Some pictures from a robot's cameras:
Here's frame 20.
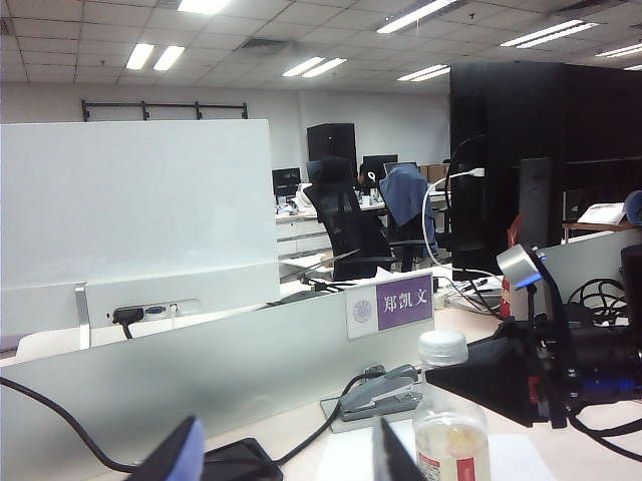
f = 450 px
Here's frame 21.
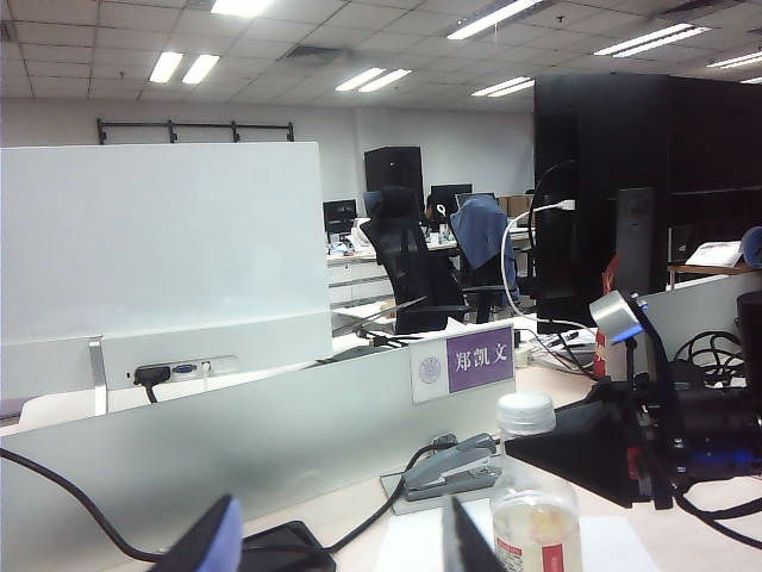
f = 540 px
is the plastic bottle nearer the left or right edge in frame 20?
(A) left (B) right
B
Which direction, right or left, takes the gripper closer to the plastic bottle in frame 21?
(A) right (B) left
A
